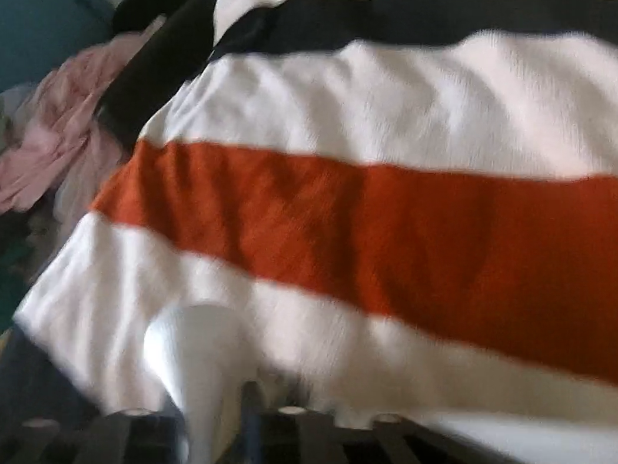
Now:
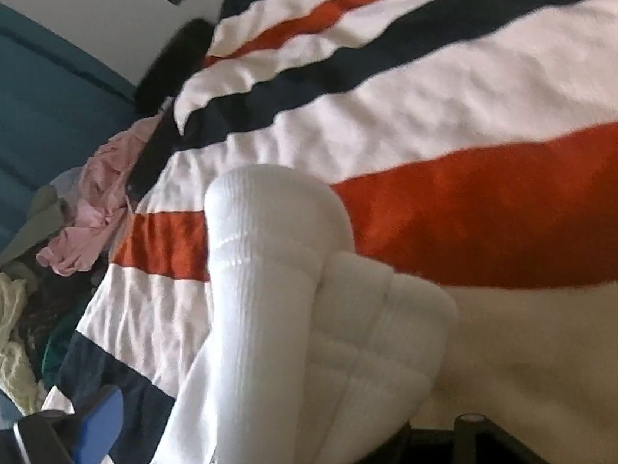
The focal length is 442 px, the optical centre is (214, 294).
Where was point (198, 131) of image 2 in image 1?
[264, 33]
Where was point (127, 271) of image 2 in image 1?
[129, 235]
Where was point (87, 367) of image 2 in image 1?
[41, 399]
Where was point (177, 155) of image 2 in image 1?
[228, 61]
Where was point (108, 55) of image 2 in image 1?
out of view
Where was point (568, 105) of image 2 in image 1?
out of view
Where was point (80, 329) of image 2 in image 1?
[27, 315]
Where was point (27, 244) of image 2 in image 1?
out of view
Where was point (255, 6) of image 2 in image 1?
out of view
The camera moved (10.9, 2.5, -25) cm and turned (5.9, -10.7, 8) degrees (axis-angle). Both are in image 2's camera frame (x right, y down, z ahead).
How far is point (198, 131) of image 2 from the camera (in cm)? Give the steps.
Match in image 1: (264, 33)
Lens distortion: too large to triangulate
Depth by eye ≈ 61.3 cm
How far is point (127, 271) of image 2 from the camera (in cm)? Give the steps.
Match in image 1: (129, 235)
Lens distortion: small
Without the rotation = (129, 235) rotated by (-5.9, 10.7, -8) degrees = (209, 288)
Parallax in x = 209 − 127 = 82 px
Pixels from centre = 209 − 214 = -5 px
Depth = (focal length × move right − pixels from centre × move ahead) / parallax = (442 × 10.9 − (-5) × (-25)) / 82 = (4817.8 − 125) / 82 = 4692.8 / 82 = 57.2 cm
